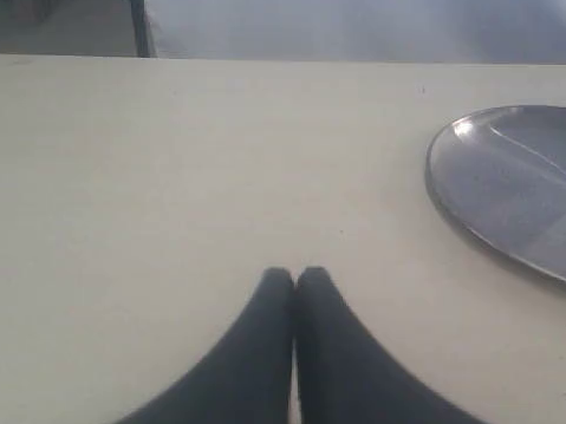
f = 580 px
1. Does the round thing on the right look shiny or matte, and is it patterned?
Shiny and smooth, with no printed pattern
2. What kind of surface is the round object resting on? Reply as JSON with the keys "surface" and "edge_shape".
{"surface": "tabletop", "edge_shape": "straight"}
3. The pale table at x=102, y=180 and point x=542, y=333: distance? (Unit: inches)
About 13.1in
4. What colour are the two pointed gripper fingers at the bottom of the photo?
Dark grey or black
